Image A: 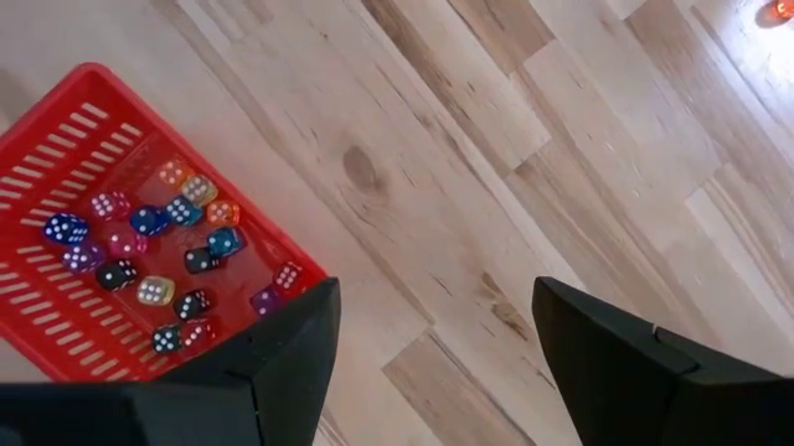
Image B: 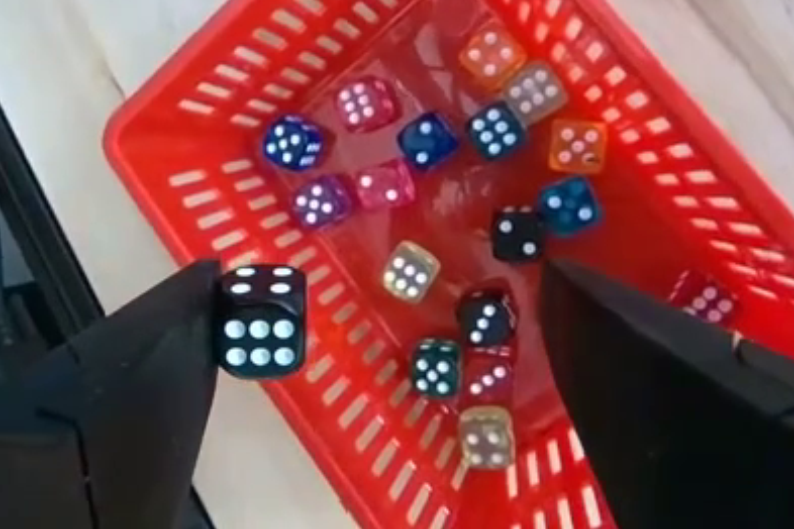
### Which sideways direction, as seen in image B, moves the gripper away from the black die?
right

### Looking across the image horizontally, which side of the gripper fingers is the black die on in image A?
left

